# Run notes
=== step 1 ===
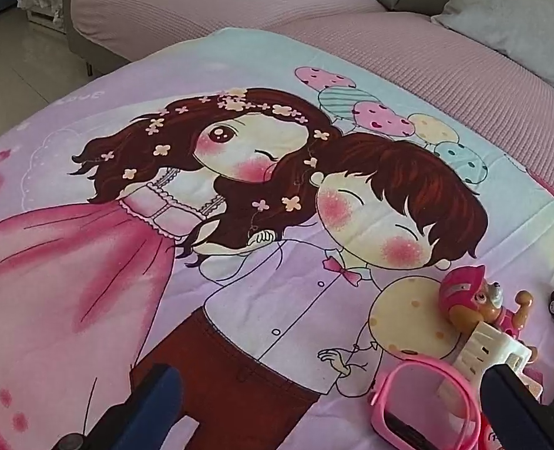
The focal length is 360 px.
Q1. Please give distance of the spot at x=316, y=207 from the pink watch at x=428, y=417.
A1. 153 mm

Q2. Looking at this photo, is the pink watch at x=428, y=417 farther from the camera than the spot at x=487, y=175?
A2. no

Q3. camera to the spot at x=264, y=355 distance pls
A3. 179 mm

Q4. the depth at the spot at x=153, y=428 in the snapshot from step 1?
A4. 84 mm

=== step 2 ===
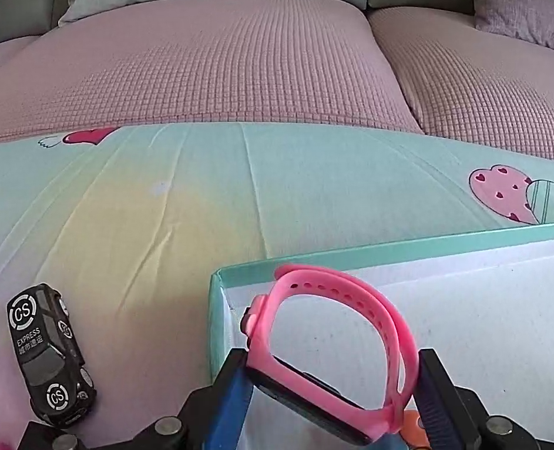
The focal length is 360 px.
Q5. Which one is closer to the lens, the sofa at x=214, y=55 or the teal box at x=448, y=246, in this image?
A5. the teal box

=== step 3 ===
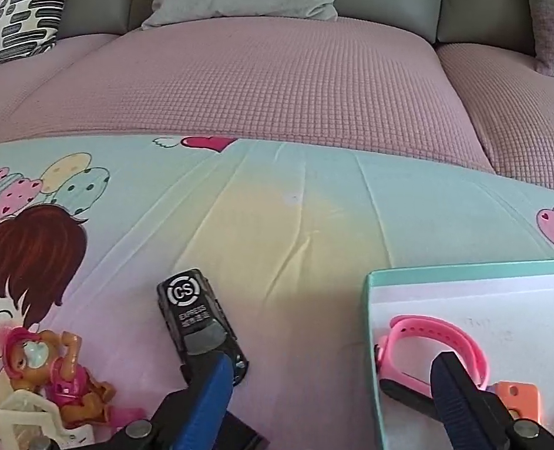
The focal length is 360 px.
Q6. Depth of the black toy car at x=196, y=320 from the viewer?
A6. 175 mm

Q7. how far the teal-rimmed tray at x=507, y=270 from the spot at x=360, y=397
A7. 119 mm

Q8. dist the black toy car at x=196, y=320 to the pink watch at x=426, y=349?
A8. 125 mm

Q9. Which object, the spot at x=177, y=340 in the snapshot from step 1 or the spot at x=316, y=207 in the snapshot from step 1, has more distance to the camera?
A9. the spot at x=316, y=207 in the snapshot from step 1

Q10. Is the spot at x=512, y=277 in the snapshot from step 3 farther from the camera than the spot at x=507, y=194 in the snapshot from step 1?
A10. no

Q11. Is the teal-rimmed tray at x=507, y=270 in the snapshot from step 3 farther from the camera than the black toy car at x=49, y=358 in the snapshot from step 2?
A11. yes

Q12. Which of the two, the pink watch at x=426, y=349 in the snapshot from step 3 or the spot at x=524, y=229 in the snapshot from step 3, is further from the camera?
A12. the spot at x=524, y=229 in the snapshot from step 3

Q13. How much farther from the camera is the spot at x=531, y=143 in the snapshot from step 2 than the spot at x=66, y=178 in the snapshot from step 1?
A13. 69 mm

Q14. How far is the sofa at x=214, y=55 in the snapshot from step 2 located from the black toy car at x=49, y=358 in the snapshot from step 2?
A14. 343 mm

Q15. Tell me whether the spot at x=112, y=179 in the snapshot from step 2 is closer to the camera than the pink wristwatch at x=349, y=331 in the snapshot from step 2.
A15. no

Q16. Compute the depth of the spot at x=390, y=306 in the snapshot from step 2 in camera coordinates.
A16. 112 mm

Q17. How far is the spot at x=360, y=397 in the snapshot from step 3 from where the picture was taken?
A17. 168 mm

